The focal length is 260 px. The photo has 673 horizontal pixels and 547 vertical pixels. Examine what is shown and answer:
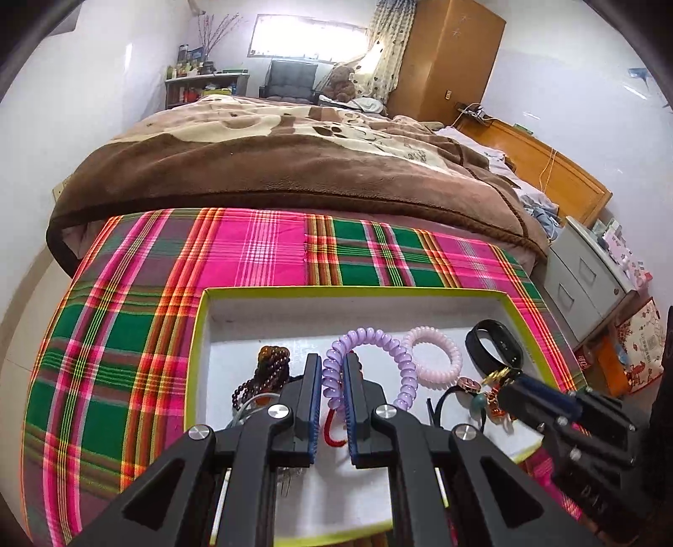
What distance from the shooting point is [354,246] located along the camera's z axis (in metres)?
0.273

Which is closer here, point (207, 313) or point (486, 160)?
point (207, 313)

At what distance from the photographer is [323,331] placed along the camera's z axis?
19.0 centimetres

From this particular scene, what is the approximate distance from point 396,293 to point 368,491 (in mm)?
143

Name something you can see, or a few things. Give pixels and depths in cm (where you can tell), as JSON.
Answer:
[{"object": "grey drawer cabinet", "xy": [589, 286]}, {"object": "purple coil hair tie", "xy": [379, 354]}, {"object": "green-rimmed white tray", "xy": [202, 337], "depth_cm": 14.5}, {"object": "brown blanket", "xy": [274, 160], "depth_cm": 54.9}]

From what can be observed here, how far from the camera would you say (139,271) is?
18.8 cm

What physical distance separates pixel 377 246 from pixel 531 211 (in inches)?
43.30

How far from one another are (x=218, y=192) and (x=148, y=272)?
1.184 feet

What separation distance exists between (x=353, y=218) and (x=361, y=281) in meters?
0.365

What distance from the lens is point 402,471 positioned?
0.175 feet

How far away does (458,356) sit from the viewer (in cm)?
19.1

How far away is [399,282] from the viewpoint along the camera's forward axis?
0.248 m

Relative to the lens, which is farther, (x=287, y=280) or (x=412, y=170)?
(x=412, y=170)

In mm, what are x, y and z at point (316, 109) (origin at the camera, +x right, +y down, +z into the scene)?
(-86, -939, 1066)

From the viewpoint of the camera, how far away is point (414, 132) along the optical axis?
110.4 cm

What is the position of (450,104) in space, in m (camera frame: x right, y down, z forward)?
(0.976, -1.580, 1.562)

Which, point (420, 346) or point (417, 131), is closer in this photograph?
point (420, 346)

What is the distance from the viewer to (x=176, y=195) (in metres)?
0.453
